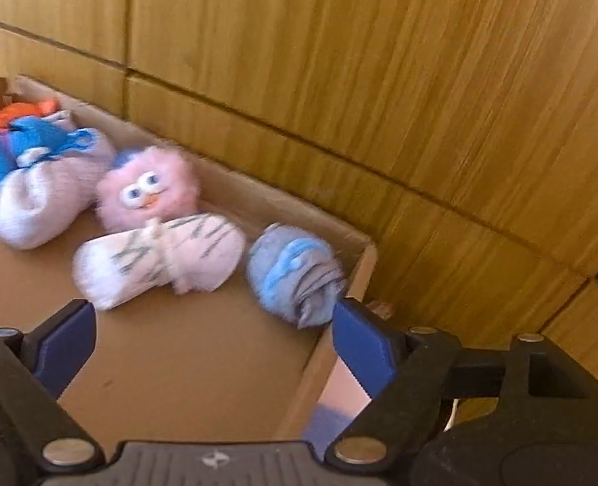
hey which is further back, pixel (431, 294) or pixel (231, 91)
Reply in plain English.
Checking pixel (431, 294) against pixel (231, 91), the farther from the camera turns out to be pixel (431, 294).
What's the distance from my viewpoint to pixel (131, 363) (mm)? Reply in plain English.
Pixel (131, 363) lies at roughly 226 millimeters from the camera.
is pixel (536, 219) further away than 400 millimeters from cam
No.
What's the distance from my viewpoint to pixel (104, 44) (mm)? Reply in plain English.
The depth of pixel (104, 44) is 262 millimeters.
